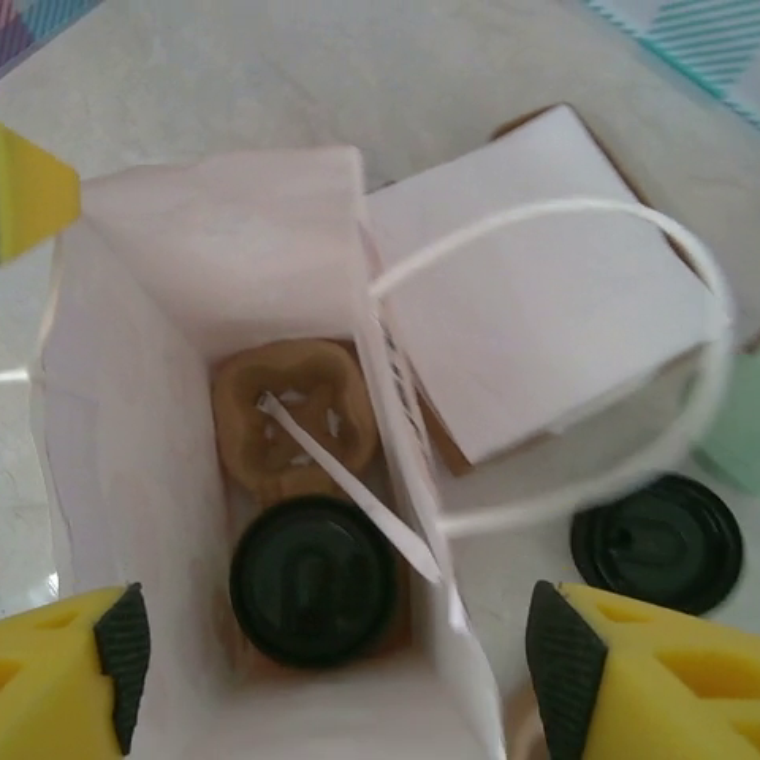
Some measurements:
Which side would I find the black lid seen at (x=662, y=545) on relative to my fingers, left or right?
Right
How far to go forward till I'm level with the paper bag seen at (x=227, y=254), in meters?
About 0.220 m
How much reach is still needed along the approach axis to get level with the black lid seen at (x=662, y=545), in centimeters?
About 23.9 cm
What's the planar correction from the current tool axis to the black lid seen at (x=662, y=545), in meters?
Right by 0.210 m; down by 0.193 m
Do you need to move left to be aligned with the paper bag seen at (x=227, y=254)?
Yes
